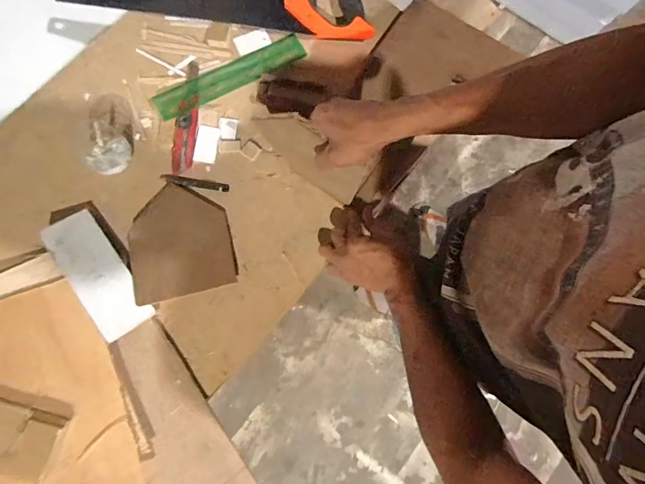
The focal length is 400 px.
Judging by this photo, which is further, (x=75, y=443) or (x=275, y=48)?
(x=275, y=48)

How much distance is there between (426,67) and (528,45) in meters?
1.09

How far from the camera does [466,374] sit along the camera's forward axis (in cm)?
41.8

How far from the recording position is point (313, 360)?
1.28 m

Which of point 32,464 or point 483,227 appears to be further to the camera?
point 32,464

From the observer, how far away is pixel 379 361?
1248 millimetres

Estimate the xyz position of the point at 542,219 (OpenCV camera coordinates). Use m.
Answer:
(0.179, -0.018, 0.321)

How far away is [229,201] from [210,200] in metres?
0.03

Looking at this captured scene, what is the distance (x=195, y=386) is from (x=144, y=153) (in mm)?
344

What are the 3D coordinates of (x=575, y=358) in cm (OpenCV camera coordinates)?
(13.1, 6.0, 20.8)

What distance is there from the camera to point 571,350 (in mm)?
211

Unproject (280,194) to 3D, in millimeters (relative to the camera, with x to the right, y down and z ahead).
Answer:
(-64, -72, 593)

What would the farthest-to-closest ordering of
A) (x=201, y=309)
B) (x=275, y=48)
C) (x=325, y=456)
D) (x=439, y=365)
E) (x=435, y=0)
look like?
(x=435, y=0), (x=325, y=456), (x=275, y=48), (x=201, y=309), (x=439, y=365)

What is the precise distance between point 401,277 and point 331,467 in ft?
3.17

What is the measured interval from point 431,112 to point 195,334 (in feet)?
1.33

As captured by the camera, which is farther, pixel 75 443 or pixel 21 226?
pixel 21 226

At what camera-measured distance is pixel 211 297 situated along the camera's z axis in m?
0.54

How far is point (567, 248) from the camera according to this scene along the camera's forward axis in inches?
11.00

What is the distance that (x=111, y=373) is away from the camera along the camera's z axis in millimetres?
518

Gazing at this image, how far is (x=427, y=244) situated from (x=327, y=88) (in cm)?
78.2

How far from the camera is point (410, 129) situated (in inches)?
15.47

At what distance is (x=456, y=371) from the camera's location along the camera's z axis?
0.42 meters

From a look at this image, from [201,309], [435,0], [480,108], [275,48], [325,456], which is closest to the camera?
[480,108]
